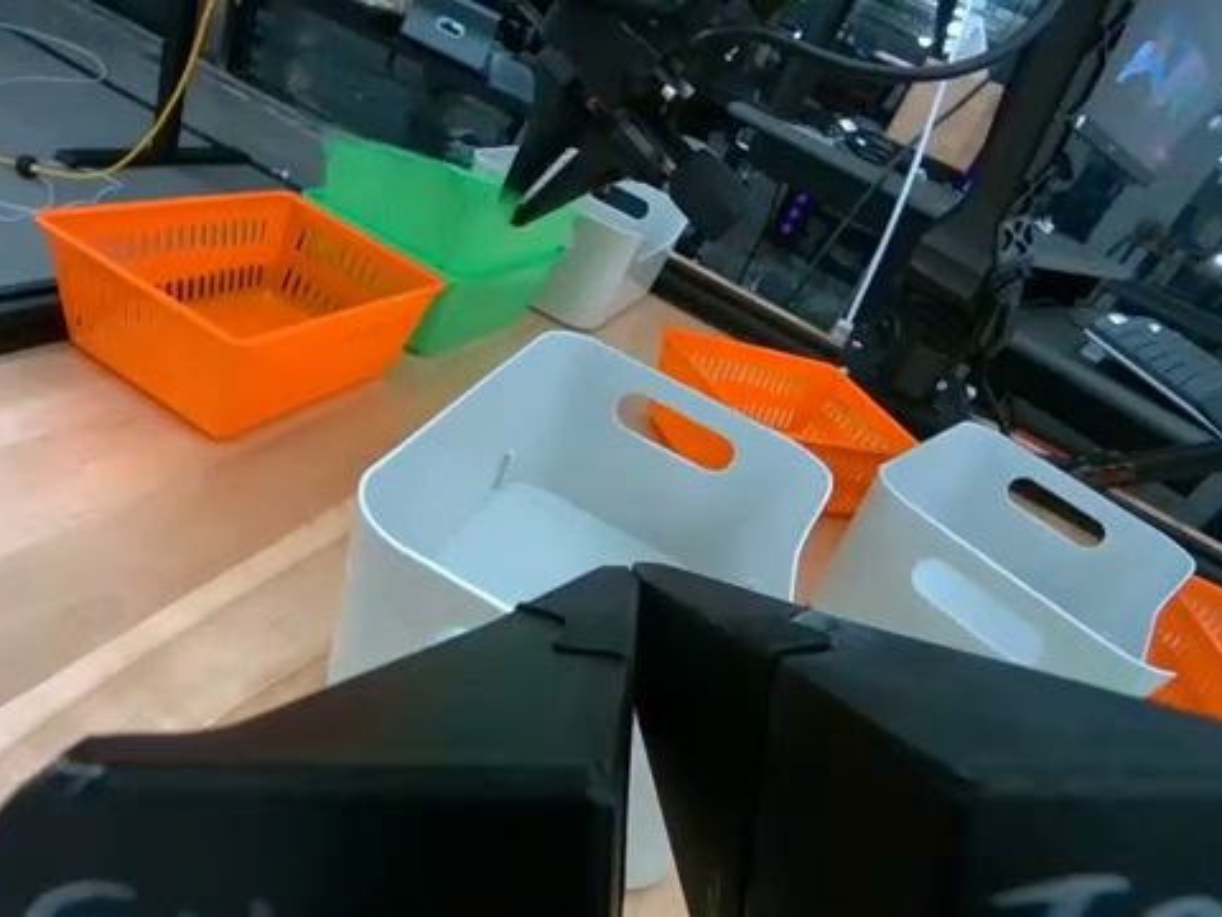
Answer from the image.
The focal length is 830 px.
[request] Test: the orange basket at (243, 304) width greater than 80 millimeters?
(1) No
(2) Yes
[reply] 2
